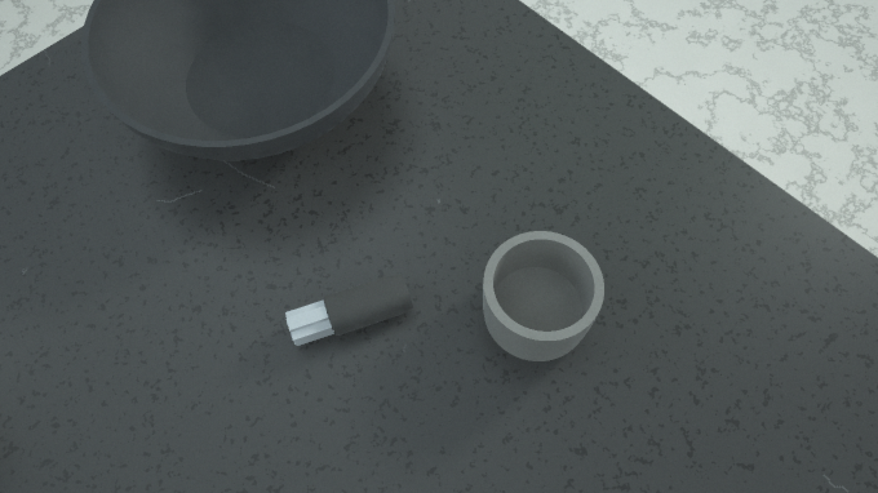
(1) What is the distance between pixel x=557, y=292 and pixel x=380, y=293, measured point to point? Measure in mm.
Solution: 67 mm.
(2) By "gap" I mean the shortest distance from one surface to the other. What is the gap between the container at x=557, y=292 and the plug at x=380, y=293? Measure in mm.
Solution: 26 mm.
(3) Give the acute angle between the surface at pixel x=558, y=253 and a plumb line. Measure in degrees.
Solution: 1°.
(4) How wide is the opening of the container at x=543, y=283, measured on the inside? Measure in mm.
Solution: 35 mm.
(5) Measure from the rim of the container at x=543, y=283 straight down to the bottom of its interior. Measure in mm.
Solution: 22 mm.
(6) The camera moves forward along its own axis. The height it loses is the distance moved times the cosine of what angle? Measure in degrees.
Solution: 27°.
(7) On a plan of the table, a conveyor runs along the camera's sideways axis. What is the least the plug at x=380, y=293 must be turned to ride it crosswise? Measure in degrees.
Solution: 72°.
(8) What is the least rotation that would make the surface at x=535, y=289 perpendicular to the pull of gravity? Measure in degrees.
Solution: 0°.
